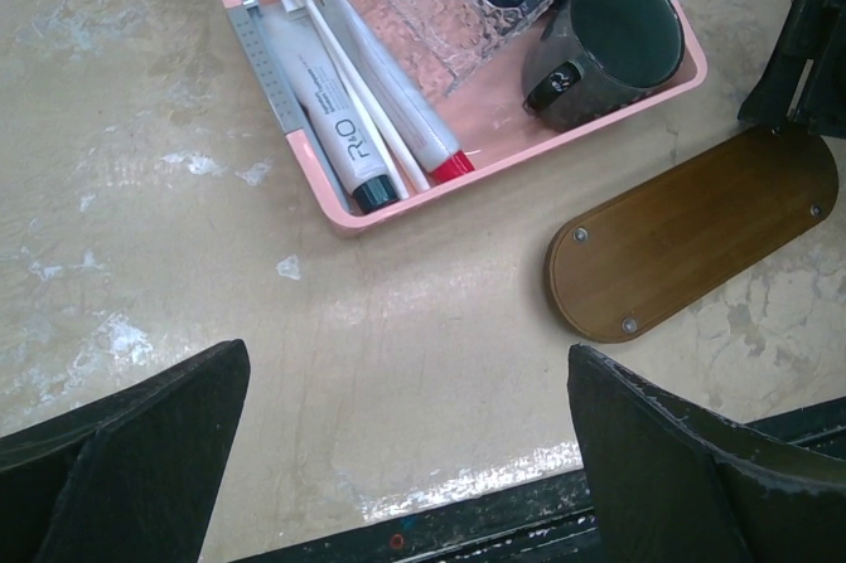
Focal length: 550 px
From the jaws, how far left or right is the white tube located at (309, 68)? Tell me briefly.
78 mm to the left, approximately.
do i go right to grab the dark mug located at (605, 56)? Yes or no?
Yes
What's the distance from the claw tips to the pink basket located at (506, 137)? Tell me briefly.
My estimate: 314 mm.
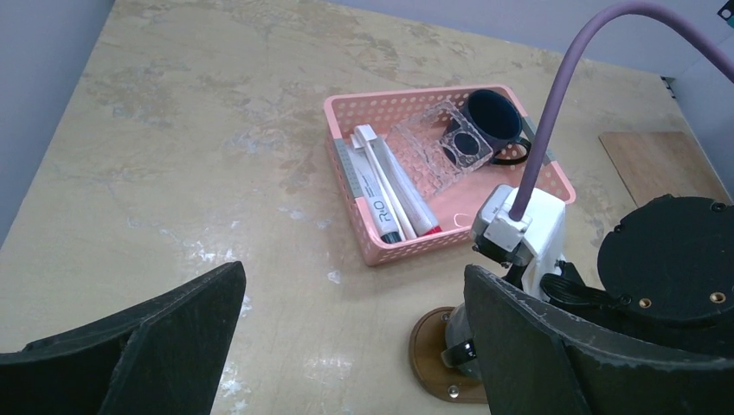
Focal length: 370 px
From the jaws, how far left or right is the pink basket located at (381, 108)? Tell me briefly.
20 mm to the right, approximately.
